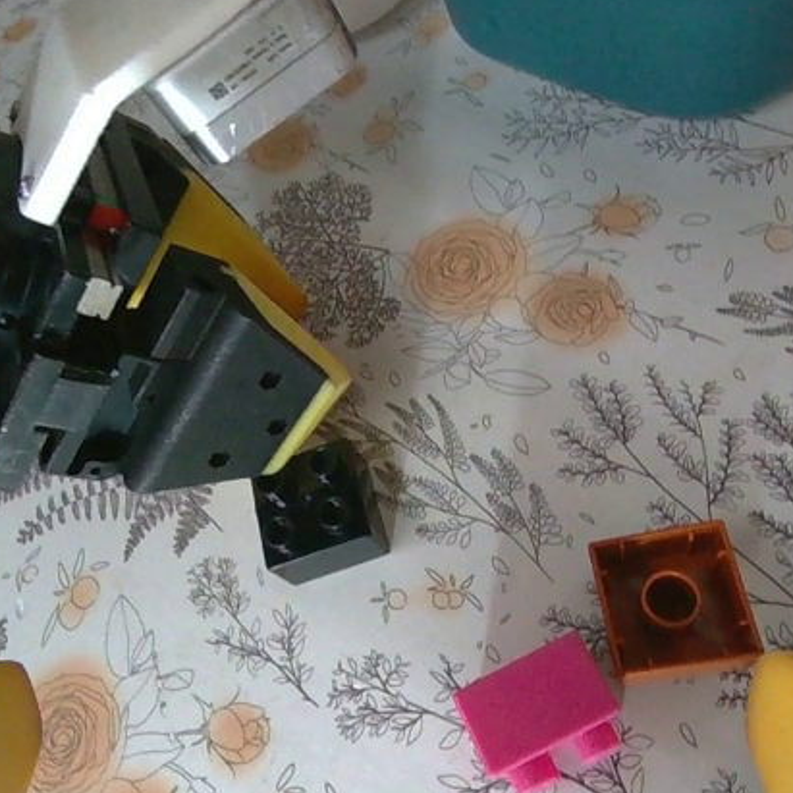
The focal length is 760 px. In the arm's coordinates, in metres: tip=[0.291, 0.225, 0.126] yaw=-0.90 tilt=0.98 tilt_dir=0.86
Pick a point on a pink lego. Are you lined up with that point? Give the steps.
Pink lego: pixel (543, 714)
Going straight down, the gripper lands at: (494, 750)
Error right in the image ≈ 0.011 m
Error up in the image ≈ 0.006 m
Image right, in the arm's axes = (cos(yaw), sin(yaw)) = (cos(-0.90), sin(-0.90)) = (0.622, -0.783)
Image up, in the arm's axes = (-sin(yaw), cos(yaw)) = (0.783, 0.622)
Move = error right × image right + error up × image up = 0.011 × (0.622, -0.783) + 0.006 × (0.783, 0.622) = (0.012, -0.005) m
Goal = tip + move = (0.291, 0.225) + (0.012, -0.005) = (0.303, 0.220) m
Length of the move = √(0.012² + (-0.005)²) = 0.013 m
Lined up (within 0.02 m)? 0.013 < 0.02, so yes
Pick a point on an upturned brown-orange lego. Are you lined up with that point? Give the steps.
Upturned brown-orange lego: pixel (678, 599)
Going straight down, the gripper lands at: (494, 750)
Error right in the image ≈ 0.043 m
Error up in the image ≈ 0.031 m
Image right, in the arm's axes = (cos(yaw), sin(yaw)) = (cos(-0.90), sin(-0.90)) = (0.622, -0.783)
Image up, in the arm's axes = (-sin(yaw), cos(yaw)) = (0.783, 0.622)
Move = error right × image right + error up × image up = 0.043 × (0.622, -0.783) + 0.031 × (0.783, 0.622) = (0.051, -0.014) m
Goal = tip + move = (0.291, 0.225) + (0.051, -0.014) = (0.342, 0.211) m
Length of the move = √(0.051² + (-0.014)²) = 0.053 m
Lined up (within 0.02 m)? 0.053 ≥ 0.02, so no
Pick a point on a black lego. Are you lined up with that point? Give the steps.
Black lego: pixel (321, 506)
Going straight down, the gripper lands at: (494, 750)
Error right in the image ≈ -0.044 m
Error up in the image ≈ 0.064 m
Image right, in the arm's axes = (cos(yaw), sin(yaw)) = (cos(-0.90), sin(-0.90)) = (0.622, -0.783)
Image up, in the arm's axes = (-sin(yaw), cos(yaw)) = (0.783, 0.622)
Move = error right × image right + error up × image up = -0.044 × (0.622, -0.783) + 0.064 × (0.783, 0.622) = (0.023, 0.074) m
Goal = tip + move = (0.291, 0.225) + (0.023, 0.074) = (0.314, 0.299) m
Length of the move = √(0.023² + 0.074²) = 0.077 m
Lined up (within 0.02 m)? 0.077 ≥ 0.02, so no
